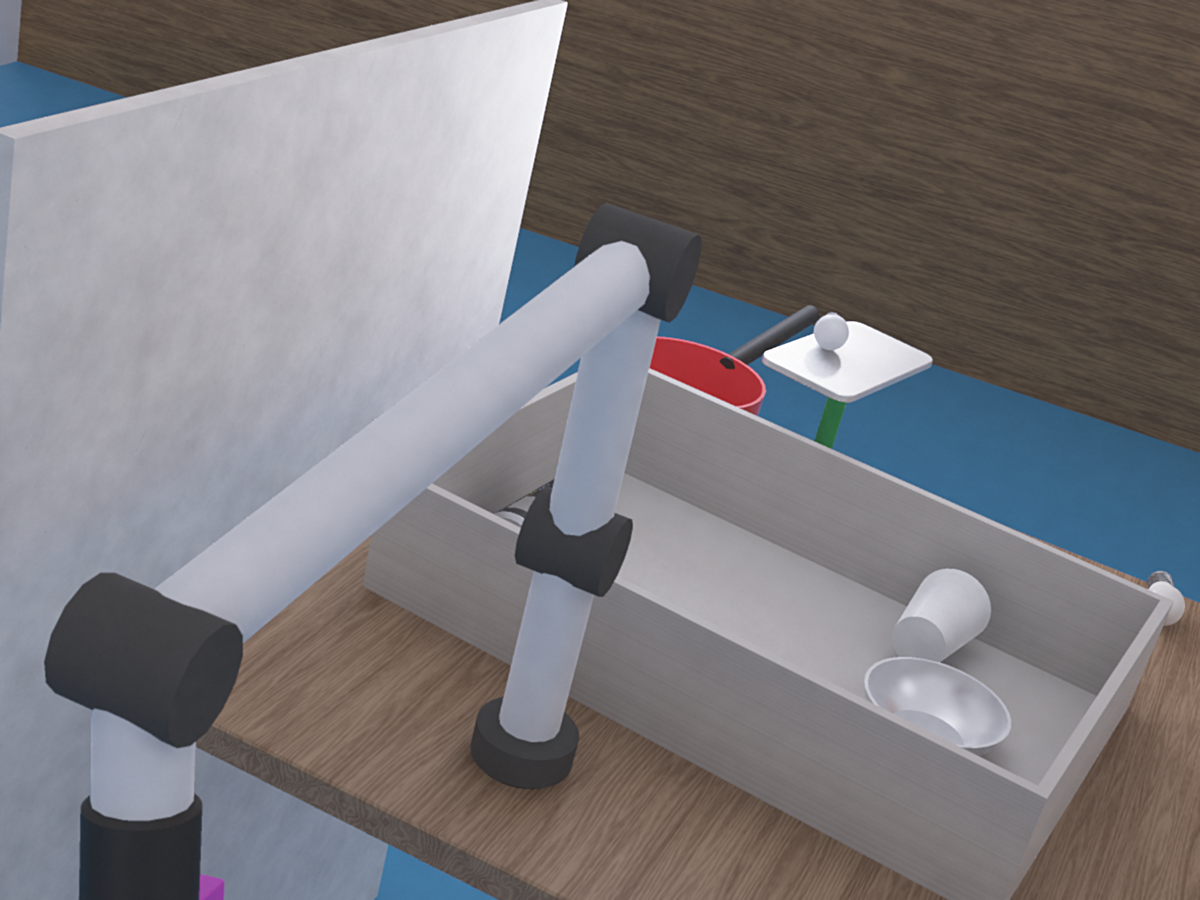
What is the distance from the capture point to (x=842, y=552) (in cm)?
173.8

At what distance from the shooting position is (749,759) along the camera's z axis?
1.386 metres

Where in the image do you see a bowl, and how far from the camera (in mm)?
[939,701], 1550 mm

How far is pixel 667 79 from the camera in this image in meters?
4.878

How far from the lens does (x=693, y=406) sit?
1.775 meters

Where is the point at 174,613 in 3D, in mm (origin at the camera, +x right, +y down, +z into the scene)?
(-194, 75, 801)

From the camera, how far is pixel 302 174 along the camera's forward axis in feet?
5.174

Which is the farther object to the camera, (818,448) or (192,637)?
(818,448)

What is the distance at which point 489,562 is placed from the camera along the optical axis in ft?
4.792

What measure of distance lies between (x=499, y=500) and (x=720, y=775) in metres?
0.405

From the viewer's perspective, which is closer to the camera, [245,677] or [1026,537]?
[245,677]

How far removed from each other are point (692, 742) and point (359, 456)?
0.574 metres

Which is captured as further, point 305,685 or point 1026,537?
point 1026,537

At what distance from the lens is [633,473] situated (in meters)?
1.835

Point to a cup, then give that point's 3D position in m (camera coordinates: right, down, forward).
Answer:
(942,616), at (0.309, 0.150, 1.587)

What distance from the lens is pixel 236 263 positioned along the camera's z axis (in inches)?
60.29

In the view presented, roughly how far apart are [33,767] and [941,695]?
0.800 m

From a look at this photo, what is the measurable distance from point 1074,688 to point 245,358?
2.724 feet

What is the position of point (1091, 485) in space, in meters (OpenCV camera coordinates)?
(1.238, 0.089, 4.424)
